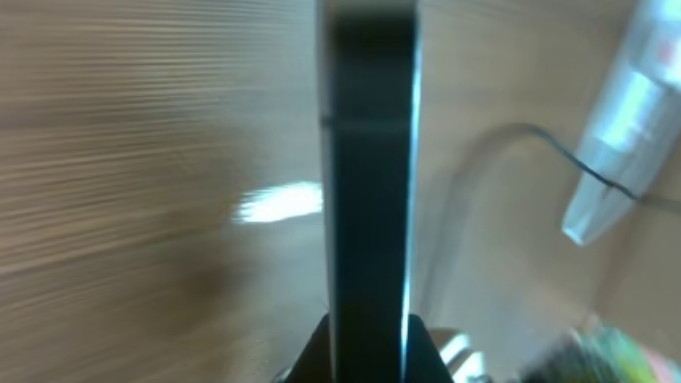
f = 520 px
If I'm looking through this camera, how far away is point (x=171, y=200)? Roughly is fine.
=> about 21 cm
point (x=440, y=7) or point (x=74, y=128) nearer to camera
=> point (x=74, y=128)
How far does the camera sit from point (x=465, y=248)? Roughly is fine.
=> about 41 cm
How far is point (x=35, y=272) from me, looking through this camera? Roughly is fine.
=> about 19 cm
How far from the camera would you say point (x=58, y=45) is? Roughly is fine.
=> about 16 cm
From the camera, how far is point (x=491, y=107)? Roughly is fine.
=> about 33 cm
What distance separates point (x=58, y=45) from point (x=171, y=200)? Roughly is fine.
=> about 7 cm
